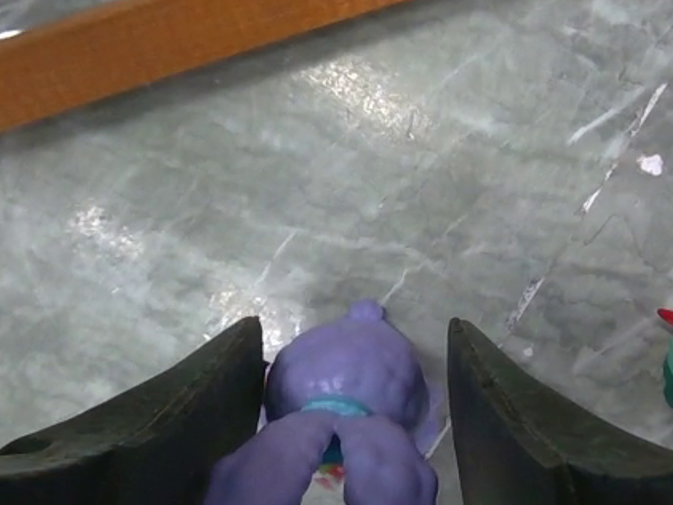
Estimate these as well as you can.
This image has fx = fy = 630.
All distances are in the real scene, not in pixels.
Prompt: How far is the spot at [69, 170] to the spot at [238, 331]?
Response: 9.1cm or so.

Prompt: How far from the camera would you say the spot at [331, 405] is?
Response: Approximately 12.2cm.

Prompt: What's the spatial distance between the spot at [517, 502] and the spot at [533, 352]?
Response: Straight line: 10.8cm.

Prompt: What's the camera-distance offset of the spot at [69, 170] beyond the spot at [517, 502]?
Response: About 11.8cm further away.

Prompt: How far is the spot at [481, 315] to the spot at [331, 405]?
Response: Estimated: 6.8cm.

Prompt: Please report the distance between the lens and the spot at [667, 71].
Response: The spot at [667, 71] sits about 16.4cm away.

